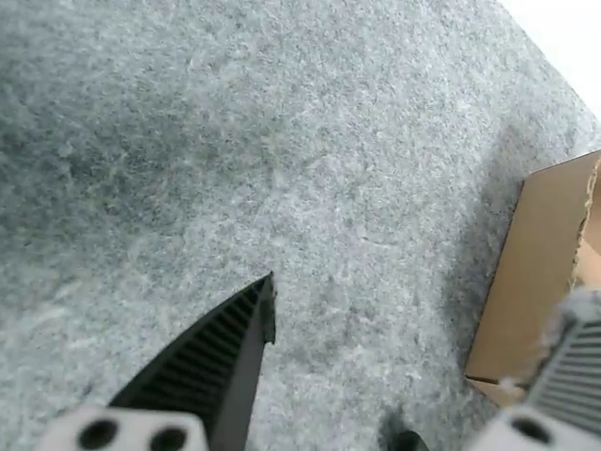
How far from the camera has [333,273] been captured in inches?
8.01

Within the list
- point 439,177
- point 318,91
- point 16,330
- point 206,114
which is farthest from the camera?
point 439,177

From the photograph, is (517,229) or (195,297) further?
(517,229)

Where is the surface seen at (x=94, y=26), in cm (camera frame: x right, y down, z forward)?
(-8.5, -8.1, 17.4)

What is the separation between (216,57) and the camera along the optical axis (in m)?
0.199

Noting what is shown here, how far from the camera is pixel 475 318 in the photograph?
0.242 m

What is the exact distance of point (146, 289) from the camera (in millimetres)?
162

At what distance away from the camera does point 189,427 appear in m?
0.073

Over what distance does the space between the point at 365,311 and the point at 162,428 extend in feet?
0.479

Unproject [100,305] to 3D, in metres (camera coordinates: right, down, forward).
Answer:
(-0.072, 0.029, 0.153)

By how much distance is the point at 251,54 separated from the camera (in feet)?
0.684

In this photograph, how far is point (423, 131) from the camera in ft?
0.840

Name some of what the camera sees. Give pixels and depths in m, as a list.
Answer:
- grey tabletop (236, 123): 0.196 m
- box (540, 272): 0.230 m

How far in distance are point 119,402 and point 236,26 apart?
0.182 metres

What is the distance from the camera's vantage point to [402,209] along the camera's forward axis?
0.234 metres

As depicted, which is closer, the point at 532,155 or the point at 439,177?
the point at 439,177

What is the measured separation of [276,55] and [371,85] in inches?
2.36

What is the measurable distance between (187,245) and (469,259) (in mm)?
165
